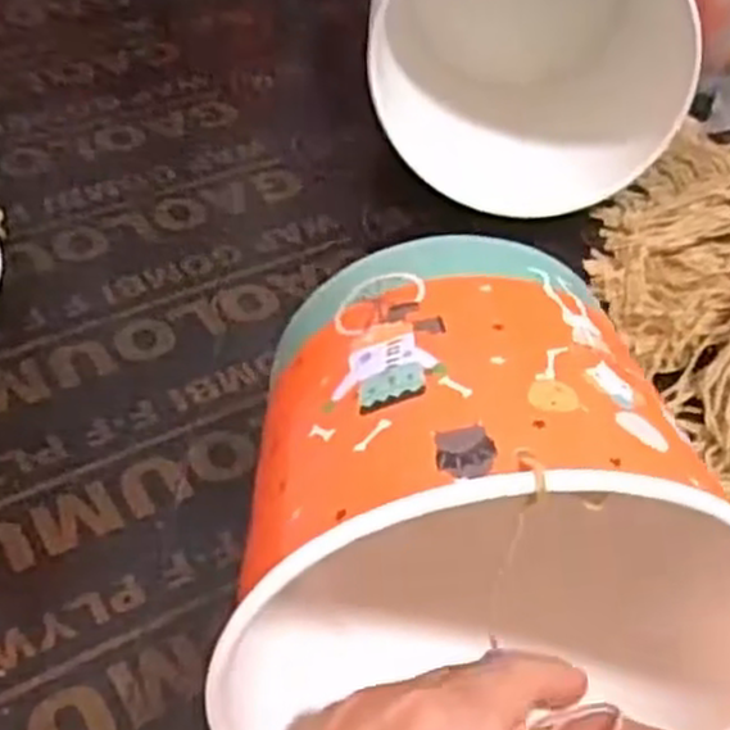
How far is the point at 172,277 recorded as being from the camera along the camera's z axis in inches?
20.25

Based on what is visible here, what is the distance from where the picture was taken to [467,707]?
0.252m

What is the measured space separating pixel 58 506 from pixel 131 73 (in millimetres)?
346

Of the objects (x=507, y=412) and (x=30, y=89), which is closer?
(x=507, y=412)

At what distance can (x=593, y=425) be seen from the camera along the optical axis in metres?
0.245

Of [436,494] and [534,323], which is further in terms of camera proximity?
[534,323]

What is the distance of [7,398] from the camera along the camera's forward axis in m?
0.457

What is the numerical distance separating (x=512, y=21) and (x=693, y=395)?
271 millimetres

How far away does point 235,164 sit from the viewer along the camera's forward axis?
0.586 meters

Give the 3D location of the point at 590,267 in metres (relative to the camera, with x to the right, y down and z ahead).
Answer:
(0.121, -0.052, 0.517)

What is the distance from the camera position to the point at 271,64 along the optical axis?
26.16 inches

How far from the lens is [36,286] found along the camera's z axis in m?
0.506

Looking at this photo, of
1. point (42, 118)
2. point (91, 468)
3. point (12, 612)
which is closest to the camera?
point (12, 612)

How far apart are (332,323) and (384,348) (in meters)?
0.034

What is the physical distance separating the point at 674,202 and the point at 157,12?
391 millimetres

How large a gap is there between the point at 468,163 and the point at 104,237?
0.649 ft

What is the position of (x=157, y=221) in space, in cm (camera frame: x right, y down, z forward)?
(-11.1, -7.7, 54.6)

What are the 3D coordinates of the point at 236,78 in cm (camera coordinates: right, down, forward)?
(-8.1, -18.3, 64.7)

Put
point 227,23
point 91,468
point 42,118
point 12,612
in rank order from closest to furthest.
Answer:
point 12,612
point 91,468
point 42,118
point 227,23

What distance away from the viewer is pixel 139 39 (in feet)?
2.248

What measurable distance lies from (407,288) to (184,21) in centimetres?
46.7

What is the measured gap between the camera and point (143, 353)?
477mm

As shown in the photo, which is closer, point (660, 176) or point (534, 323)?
point (534, 323)
